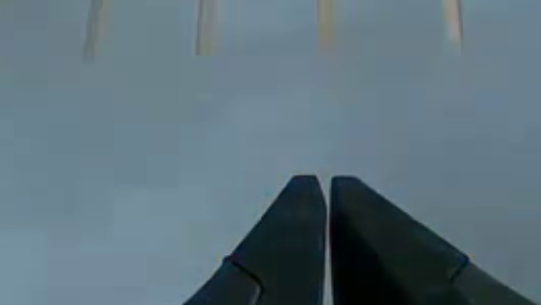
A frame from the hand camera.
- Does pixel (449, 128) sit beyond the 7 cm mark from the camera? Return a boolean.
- True
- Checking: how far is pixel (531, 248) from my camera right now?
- 15.2 cm.
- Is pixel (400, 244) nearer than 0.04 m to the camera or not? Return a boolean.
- False
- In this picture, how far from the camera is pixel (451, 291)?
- 6.9 cm.
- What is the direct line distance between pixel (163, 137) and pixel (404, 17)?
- 7.1 cm.
